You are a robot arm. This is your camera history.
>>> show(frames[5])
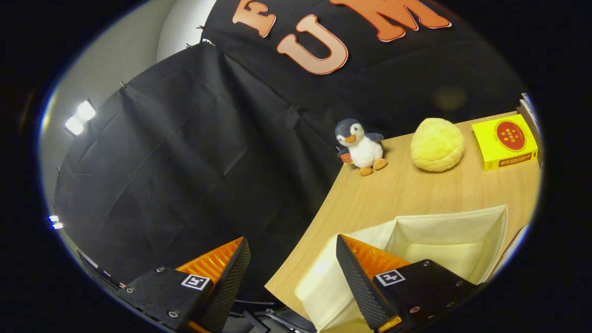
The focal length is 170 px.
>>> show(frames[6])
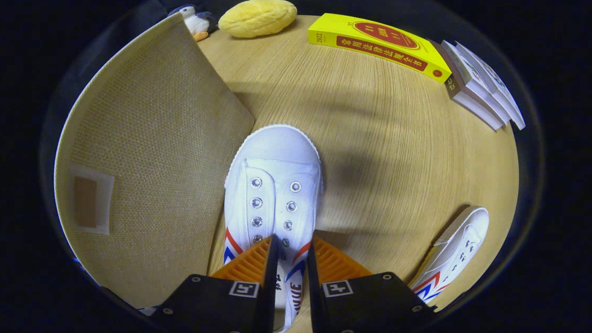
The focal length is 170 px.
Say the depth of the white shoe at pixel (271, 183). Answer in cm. Approximately 13.5 centimetres.
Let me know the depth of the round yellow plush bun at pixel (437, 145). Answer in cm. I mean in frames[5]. Roughly 31.4 centimetres from the viewpoint.
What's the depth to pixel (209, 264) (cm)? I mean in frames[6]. It's roughly 15.6 centimetres from the lens.
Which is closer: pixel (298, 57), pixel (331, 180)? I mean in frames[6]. Pixel (331, 180).
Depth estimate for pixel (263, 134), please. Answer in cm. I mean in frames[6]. 14.9 centimetres or so.
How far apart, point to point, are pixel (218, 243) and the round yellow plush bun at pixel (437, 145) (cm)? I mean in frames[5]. Just about 94.6 centimetres.
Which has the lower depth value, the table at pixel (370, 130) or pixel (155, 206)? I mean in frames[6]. pixel (155, 206)
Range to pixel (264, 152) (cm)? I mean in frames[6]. That's 14.2 centimetres.
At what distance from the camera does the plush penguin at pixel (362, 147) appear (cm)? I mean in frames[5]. The camera is 56.2 centimetres from the plush penguin at pixel (362, 147).
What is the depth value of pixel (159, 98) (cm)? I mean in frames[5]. About 65.3 centimetres.
